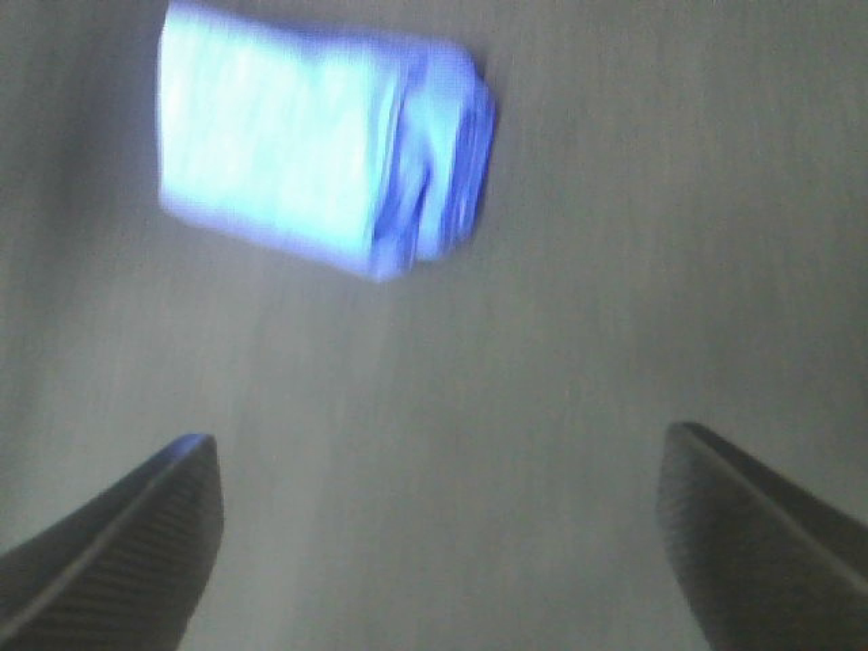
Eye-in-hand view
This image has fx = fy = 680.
required lateral move for the towel at [318, 148]	left
